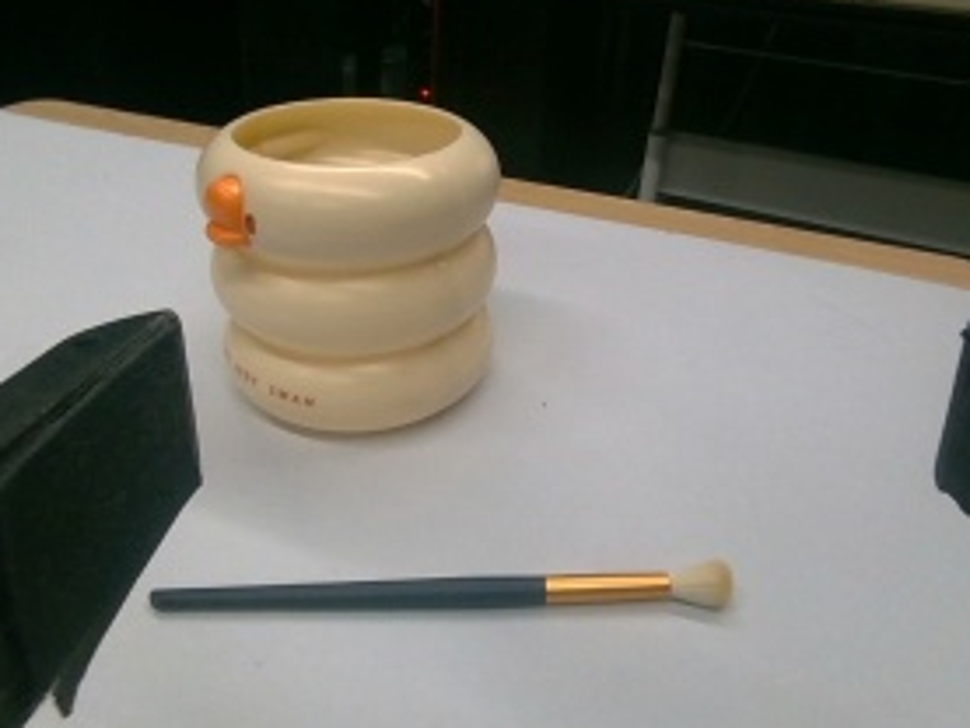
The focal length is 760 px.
Operator: depth from camera for the cup
(Unit: inches) Tell me briefly.
Robot: The camera is 9.2in from the cup.
Operator: Does the cup have a width larger than 8in?
Robot: No
